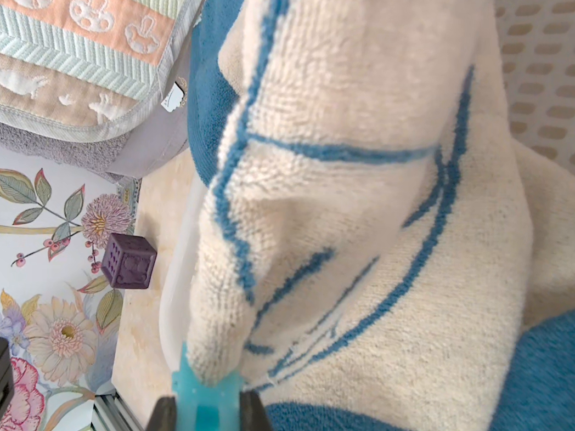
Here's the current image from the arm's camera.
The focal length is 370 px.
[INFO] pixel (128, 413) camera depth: 0.54 m
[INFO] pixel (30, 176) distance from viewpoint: 0.50 m
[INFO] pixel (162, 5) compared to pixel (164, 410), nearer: pixel (164, 410)
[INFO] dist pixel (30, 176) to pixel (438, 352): 0.57 m
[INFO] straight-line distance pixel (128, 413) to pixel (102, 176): 0.36 m
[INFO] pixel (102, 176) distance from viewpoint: 0.58 m
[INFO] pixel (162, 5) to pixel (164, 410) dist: 0.24 m
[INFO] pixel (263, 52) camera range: 0.07 m
